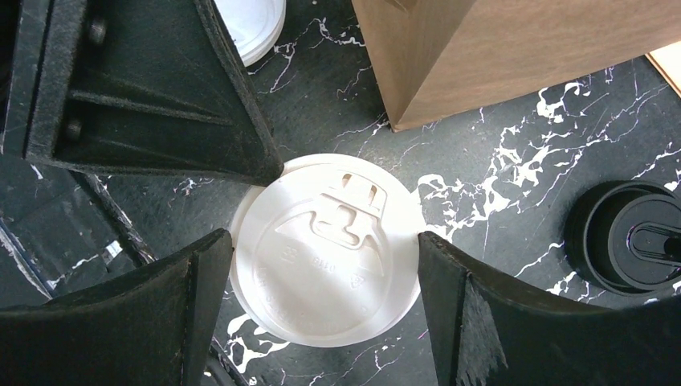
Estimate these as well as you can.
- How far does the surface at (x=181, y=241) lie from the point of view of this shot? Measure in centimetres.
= 26.3
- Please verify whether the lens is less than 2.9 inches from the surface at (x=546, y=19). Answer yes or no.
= no
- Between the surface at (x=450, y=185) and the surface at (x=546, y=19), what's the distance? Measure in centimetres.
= 18.3
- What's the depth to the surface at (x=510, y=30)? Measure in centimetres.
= 9.9
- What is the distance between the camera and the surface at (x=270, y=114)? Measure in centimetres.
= 26.2
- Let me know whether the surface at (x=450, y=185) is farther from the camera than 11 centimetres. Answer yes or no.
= yes
